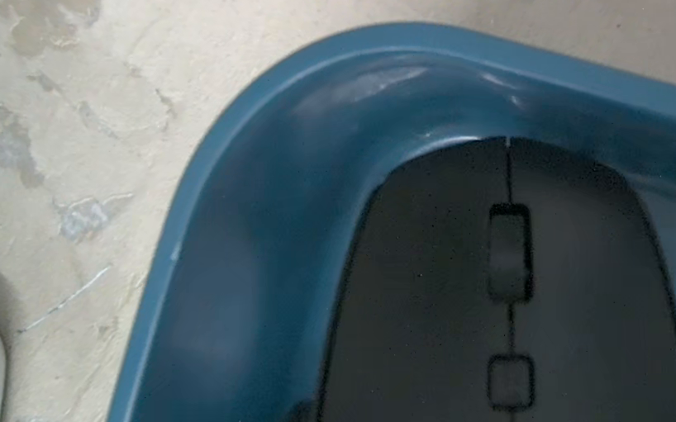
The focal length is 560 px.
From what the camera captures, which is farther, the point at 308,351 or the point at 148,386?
the point at 308,351

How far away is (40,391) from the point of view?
0.766 feet

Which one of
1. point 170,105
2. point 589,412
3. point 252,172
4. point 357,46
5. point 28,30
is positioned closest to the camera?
point 589,412

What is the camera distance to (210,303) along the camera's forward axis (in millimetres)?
142

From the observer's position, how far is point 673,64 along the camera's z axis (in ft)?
0.458

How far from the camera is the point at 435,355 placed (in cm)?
8.5

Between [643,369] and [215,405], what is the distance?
105 mm

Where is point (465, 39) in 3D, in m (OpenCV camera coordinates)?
(0.024, -0.030, 0.100)

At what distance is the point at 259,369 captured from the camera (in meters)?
0.165

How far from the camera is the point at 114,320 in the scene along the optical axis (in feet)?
0.727

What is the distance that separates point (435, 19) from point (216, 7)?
76 mm

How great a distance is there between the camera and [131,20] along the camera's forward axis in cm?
21.4

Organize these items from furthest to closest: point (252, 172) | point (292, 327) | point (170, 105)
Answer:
1. point (170, 105)
2. point (292, 327)
3. point (252, 172)

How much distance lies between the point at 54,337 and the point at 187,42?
0.102 meters

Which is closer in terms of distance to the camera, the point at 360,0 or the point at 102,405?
the point at 360,0

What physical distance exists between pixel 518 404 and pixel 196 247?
0.254 ft

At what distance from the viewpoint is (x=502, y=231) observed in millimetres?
90

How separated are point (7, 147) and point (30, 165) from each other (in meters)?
0.011

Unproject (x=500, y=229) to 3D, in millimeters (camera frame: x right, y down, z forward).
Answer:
(27, 3, 91)

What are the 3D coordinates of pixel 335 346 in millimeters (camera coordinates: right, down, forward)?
(1, 18, 91)

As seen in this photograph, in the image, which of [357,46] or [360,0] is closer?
[357,46]

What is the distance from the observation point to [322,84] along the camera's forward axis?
12.2 cm

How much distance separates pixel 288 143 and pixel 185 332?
0.043 meters
